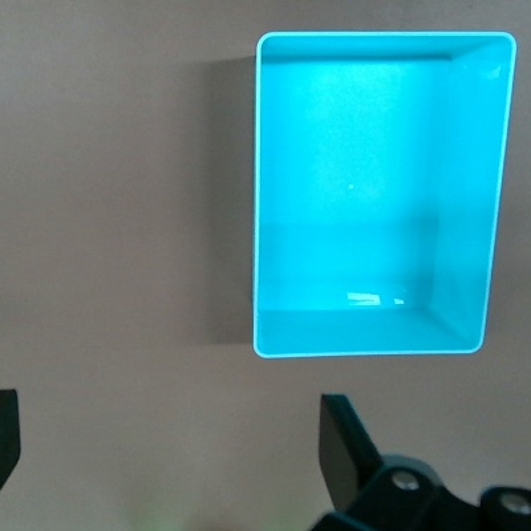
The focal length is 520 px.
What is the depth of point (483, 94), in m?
0.513
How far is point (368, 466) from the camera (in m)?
0.113
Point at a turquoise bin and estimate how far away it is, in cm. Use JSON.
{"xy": [382, 128], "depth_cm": 57.9}
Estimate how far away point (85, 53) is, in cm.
56.0
